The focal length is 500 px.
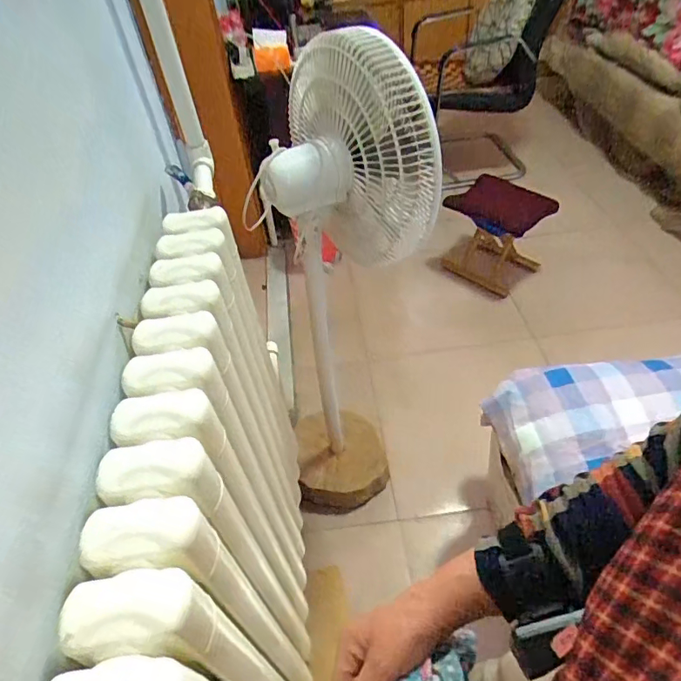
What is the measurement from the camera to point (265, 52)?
1.452 metres

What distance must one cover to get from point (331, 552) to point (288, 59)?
55.76 inches

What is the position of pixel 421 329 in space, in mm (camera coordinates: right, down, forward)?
(270, -36, 1679)

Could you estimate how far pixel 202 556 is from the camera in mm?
430

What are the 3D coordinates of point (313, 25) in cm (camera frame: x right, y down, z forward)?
(-8.1, -95.7, 152.2)

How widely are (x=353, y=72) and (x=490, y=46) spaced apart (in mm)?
2077

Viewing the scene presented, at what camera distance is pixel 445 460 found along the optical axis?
1.623m

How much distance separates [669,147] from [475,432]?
161.0 centimetres

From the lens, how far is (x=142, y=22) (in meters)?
0.761

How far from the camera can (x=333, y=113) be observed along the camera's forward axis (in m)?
0.821

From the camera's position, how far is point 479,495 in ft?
4.500

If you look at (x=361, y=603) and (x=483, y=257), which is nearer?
(x=361, y=603)

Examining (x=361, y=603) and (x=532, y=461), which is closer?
(x=532, y=461)

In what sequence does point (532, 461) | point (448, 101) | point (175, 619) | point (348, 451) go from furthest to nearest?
1. point (448, 101)
2. point (348, 451)
3. point (532, 461)
4. point (175, 619)

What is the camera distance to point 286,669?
692mm

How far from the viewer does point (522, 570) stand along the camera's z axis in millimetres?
390

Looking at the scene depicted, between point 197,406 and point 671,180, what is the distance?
2.526m

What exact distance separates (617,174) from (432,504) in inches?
65.89

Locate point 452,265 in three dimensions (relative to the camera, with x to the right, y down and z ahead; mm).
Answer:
(462, -311, 2065)

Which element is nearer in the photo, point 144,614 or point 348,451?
point 144,614

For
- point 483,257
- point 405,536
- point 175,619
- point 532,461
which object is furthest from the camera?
point 483,257

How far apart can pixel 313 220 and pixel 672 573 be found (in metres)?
0.780

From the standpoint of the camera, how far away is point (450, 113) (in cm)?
243.8
